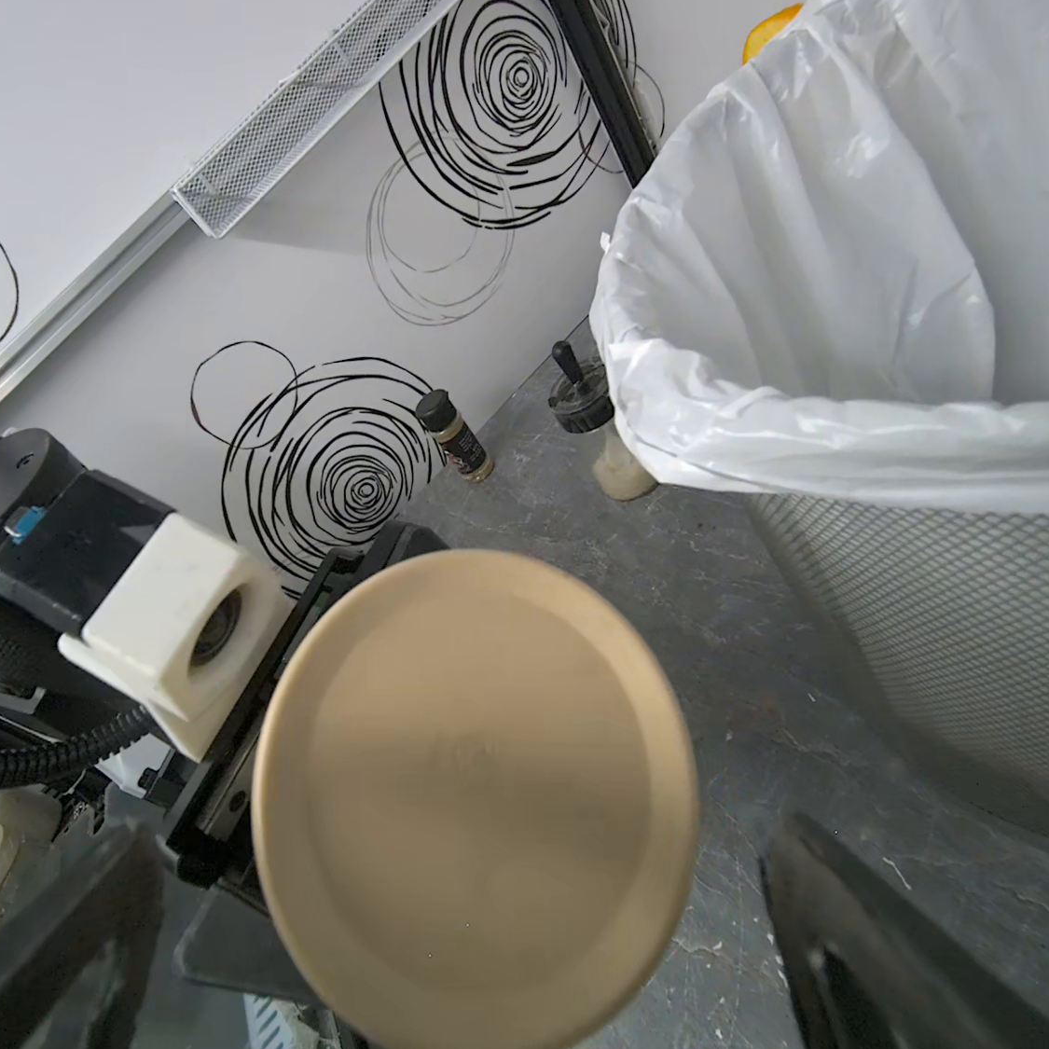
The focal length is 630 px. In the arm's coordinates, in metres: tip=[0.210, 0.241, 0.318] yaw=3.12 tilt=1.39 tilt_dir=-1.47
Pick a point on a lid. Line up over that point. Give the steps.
Lid: pixel (477, 797)
Going straight down, the gripper lands at: (497, 869)
Error right in the picture: about -0.001 m
Error up in the picture: about 0.009 m
Picture right, in the arm's axes = (cos(yaw), sin(yaw)) = (cos(3.12), sin(3.12)) = (-1.000, 0.022)
Picture up, in the arm's axes = (-sin(yaw), cos(yaw)) = (-0.022, -1.000)
Move = error right * picture right + error up * picture up = -0.001 * (-1.000, 0.022) + 0.009 * (-0.022, -1.000) = (0.001, -0.009) m
New position = tip + move = (0.210, 0.241) + (0.001, -0.009) = (0.211, 0.232) m
Distance to move = sqrt(0.001^2 + (-0.009)^2) = 0.009 m
Lined up to begin with (within 0.02 m)? 0.009 < 0.02, so yes
